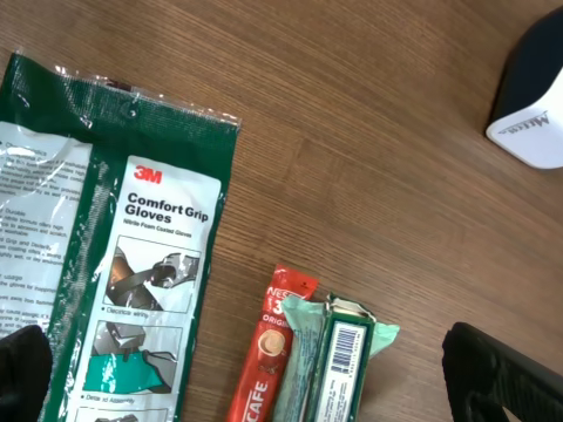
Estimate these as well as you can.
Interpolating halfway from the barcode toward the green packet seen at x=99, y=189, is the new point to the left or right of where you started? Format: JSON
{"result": "left"}
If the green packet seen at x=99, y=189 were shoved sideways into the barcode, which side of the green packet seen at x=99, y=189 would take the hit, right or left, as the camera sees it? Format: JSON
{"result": "right"}
